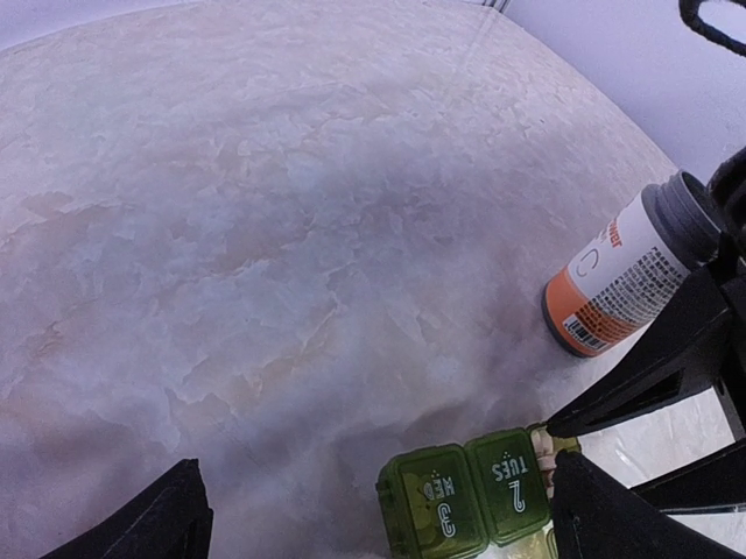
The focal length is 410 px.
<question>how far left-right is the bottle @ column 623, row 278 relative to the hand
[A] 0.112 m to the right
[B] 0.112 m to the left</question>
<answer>[A]</answer>
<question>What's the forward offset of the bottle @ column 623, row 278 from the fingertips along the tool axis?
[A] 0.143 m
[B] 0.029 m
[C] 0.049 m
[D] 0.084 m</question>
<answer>[D]</answer>
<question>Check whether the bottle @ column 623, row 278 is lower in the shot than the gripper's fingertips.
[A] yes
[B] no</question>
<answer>[B]</answer>
